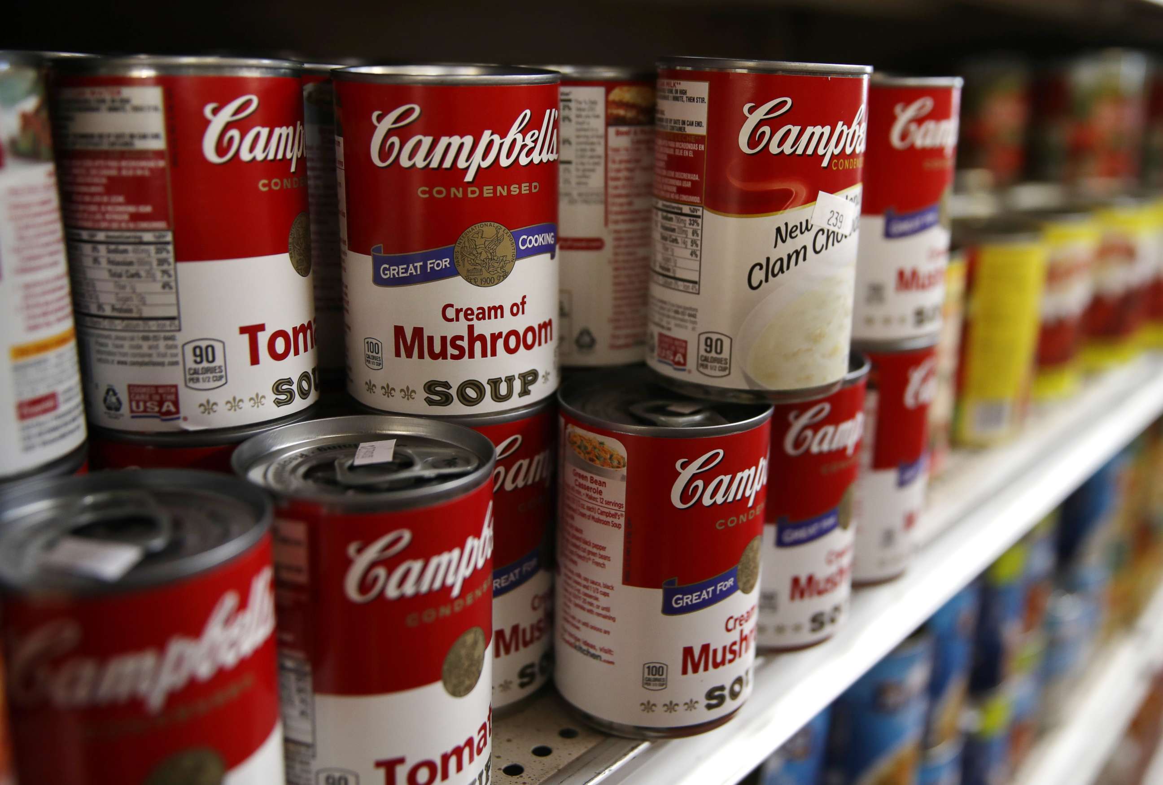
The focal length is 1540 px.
Query: If you measured from the camera, how much farther would the blue banner on label at (x=446, y=258) be than the campbell's script logo at (x=141, y=665)?
1) 9.2 cm 2) 5.5 cm
Result: 1
Query: what is distance between the can rim at (x=356, y=430) and the campbell's script logo at (x=141, y=665)
1) 21.2 cm 2) 11.4 cm
Result: 2
Query: How much farther into the scene does the surface at (x=747, y=542) lie than the metal can lid at (x=374, y=483)?
1) 6.0 cm 2) 3.7 cm
Result: 1
Query: which one is more distant the surface at (x=626, y=216) or the campbell's soup can at (x=189, y=237)
1) the campbell's soup can at (x=189, y=237) 2) the surface at (x=626, y=216)
Result: 2
Query: What distance separates the can rim at (x=356, y=430) from the camera?
1) 21.2 cm 2) 30.1 cm 3) 14.9 cm 4) 42.9 cm
Result: 4
Query: What is the Euclidean distance between the blue banner on label at (x=446, y=258) and the campbell's soup can at (x=189, y=237)?
1) 3.4 cm 2) 6.9 cm
Result: 2
Query: Camera-to-surface at (x=467, y=368) range?
1) 43.2 cm 2) 25.6 cm
Result: 1
